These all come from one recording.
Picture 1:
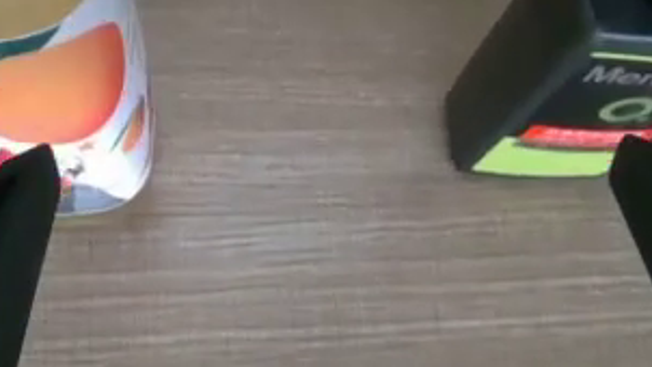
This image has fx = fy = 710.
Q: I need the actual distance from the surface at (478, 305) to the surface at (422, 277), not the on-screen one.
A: About 0.022 m.
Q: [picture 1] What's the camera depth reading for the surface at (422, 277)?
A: About 0.247 m.
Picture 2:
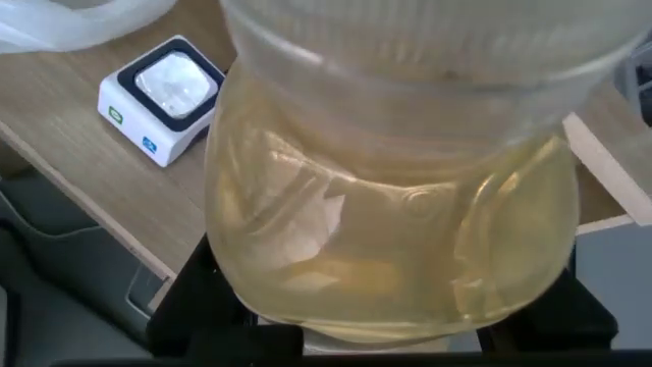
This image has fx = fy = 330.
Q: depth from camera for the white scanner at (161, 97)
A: About 0.343 m.
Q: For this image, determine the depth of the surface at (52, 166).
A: About 0.325 m.
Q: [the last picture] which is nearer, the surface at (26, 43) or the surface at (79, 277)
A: The surface at (26, 43).
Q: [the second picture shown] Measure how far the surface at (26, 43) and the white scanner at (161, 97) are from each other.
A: About 0.142 m.
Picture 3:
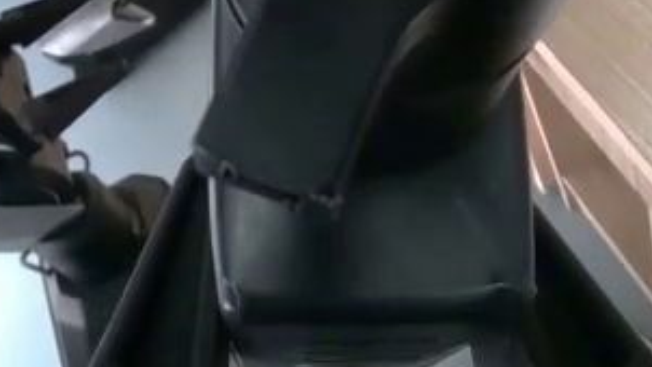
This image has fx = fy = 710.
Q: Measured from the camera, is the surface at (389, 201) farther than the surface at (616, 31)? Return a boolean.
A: False
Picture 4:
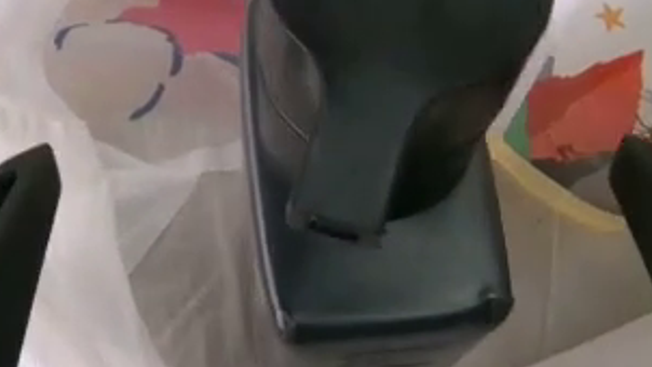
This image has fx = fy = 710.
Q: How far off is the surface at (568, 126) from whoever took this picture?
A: About 0.174 m.
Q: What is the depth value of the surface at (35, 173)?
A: About 0.107 m.
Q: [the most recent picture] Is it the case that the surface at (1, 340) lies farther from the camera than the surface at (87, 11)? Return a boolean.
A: False
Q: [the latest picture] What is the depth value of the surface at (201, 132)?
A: About 0.215 m.
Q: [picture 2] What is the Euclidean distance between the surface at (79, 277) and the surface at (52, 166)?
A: About 0.694 m.
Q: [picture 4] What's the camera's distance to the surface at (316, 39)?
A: About 0.075 m.
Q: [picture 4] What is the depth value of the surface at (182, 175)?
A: About 0.207 m.
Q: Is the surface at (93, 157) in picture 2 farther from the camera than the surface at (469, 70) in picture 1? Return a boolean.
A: True
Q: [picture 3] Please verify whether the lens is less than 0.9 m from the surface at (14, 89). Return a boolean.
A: True
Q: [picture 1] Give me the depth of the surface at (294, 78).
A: About 0.263 m.
